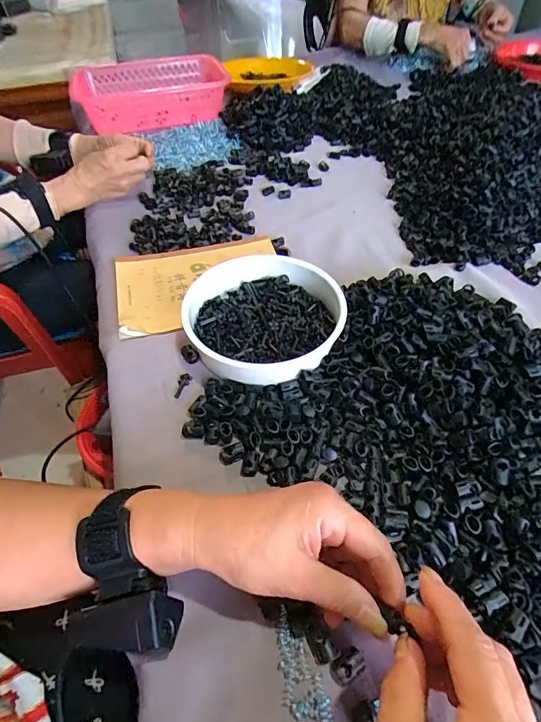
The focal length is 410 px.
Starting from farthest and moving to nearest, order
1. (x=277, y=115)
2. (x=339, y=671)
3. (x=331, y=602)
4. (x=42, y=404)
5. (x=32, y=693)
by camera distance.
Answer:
(x=42, y=404) → (x=277, y=115) → (x=32, y=693) → (x=339, y=671) → (x=331, y=602)

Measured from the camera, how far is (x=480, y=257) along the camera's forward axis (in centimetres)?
51.5

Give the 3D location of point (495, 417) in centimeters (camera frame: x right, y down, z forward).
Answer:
(18.6, 4.6, 34.1)

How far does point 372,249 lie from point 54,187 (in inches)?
18.20

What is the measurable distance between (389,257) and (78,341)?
53.4 cm

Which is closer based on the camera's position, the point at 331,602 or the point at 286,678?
the point at 331,602

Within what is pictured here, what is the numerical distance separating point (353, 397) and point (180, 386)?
167mm

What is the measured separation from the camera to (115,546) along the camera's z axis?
25.7 cm

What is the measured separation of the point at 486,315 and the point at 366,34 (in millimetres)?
899

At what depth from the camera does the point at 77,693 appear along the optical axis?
325 millimetres

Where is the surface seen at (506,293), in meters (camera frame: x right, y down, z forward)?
(0.271, -0.077, 0.472)

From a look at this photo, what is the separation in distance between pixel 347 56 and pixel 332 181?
0.557 m

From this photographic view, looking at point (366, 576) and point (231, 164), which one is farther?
point (231, 164)

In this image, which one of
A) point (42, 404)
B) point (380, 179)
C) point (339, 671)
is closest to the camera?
point (339, 671)

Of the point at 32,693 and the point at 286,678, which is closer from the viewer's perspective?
the point at 286,678

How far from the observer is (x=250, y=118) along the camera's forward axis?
2.501ft

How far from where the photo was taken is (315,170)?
71.9 cm

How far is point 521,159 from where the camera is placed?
0.600m

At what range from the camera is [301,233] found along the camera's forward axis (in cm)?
60.4

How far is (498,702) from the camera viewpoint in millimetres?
166

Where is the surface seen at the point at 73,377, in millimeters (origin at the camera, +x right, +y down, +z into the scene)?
(-352, 29, 736)

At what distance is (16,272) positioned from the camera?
662 millimetres

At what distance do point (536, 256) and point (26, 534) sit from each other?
0.607m
